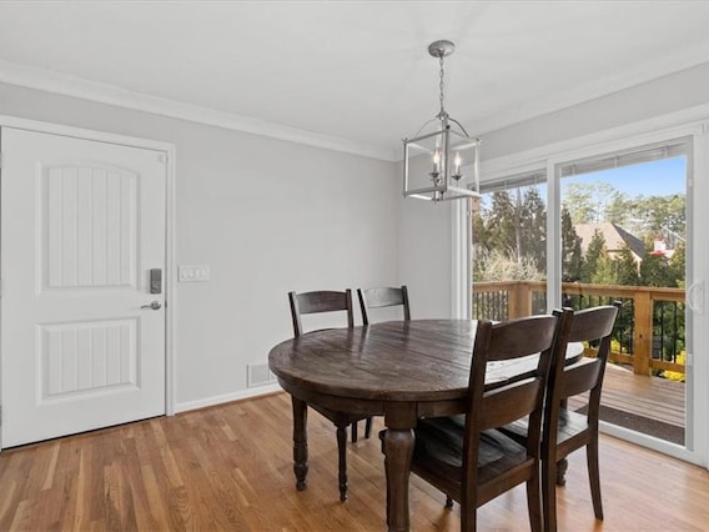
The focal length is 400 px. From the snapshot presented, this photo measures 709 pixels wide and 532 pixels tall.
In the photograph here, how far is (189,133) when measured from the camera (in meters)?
3.11

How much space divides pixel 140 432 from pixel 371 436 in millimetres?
1573

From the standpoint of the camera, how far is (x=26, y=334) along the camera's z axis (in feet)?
8.32

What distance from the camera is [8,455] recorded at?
2.41 m

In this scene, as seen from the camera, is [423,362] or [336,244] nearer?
[423,362]

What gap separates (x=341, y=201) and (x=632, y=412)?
288cm

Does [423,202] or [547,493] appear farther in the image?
[423,202]

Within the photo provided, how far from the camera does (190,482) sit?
2096 mm

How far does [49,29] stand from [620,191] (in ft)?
11.4

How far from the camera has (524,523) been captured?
1735 mm

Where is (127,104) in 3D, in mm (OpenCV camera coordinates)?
(-1613, -1151, 2841)

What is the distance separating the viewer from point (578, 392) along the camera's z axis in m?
1.56

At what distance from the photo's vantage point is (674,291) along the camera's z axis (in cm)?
238

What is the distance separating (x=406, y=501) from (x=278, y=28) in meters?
2.22

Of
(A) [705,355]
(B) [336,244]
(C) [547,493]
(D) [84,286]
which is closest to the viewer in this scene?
(C) [547,493]

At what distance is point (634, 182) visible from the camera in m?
2.54

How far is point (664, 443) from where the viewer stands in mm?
2351

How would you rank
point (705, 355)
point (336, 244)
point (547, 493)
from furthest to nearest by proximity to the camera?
point (336, 244) → point (705, 355) → point (547, 493)

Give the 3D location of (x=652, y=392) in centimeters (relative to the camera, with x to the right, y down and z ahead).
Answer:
(193, 82, 253)

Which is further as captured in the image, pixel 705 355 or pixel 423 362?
pixel 705 355

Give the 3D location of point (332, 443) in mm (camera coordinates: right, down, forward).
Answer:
(-139, 1139, 2532)

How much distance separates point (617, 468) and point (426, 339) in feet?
4.30

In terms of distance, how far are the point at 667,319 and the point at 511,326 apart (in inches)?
73.4
